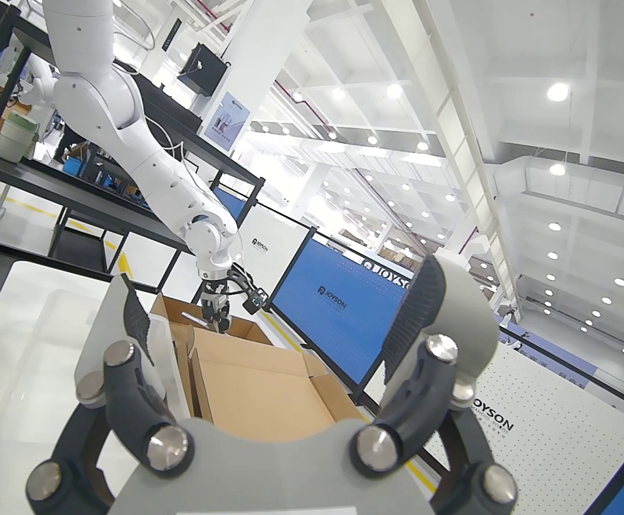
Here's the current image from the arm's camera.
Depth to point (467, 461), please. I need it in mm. 71 millimeters.
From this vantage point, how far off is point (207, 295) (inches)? 25 inches.
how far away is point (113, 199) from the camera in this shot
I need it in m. 0.93 meters.
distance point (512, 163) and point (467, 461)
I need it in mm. 5486 millimeters.
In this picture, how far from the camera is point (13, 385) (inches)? 12 inches.
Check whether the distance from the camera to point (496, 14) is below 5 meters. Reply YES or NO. YES.
